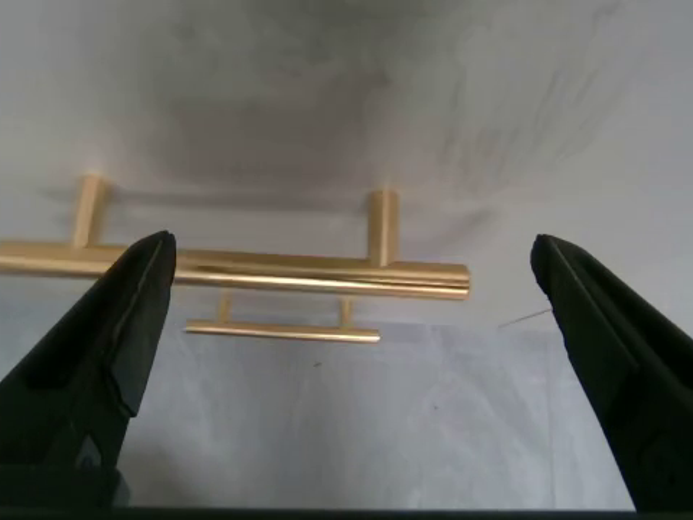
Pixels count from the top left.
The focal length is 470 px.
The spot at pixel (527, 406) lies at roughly 0.529 meters from the camera.
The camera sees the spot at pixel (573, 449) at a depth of 0.522 meters.
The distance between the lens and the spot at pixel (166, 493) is 0.486 meters.
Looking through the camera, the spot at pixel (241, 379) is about 0.514 meters away.
